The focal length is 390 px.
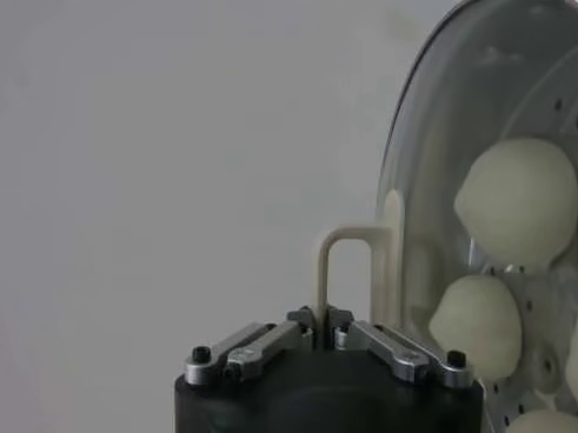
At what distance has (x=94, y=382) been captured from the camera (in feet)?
1.75

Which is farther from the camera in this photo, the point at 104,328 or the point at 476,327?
the point at 104,328

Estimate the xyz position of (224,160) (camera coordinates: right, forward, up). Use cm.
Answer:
(-9.0, 54.8, 7.8)

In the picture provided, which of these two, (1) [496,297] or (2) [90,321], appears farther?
(2) [90,321]

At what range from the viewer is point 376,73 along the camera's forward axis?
54.1 cm

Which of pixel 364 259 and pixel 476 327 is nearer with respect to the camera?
pixel 476 327

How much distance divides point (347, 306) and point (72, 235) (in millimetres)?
394

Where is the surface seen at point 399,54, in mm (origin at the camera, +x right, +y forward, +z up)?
(157, 542, 229)

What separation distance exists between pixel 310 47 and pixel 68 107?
1.140ft

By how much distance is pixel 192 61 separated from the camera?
54.8cm

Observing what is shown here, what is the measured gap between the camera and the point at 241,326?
0.53m

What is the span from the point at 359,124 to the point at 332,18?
0.16m

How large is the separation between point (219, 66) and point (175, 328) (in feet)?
1.21

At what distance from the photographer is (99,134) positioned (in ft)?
1.79

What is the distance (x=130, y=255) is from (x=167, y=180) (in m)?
0.12

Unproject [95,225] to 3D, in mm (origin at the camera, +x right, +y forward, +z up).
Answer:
(-267, 544, -12)

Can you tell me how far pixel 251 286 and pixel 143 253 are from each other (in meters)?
0.16

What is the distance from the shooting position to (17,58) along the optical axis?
1.801ft

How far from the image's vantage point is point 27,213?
1.785 feet

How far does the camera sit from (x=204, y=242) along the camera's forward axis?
0.54m

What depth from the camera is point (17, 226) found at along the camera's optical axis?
543 mm
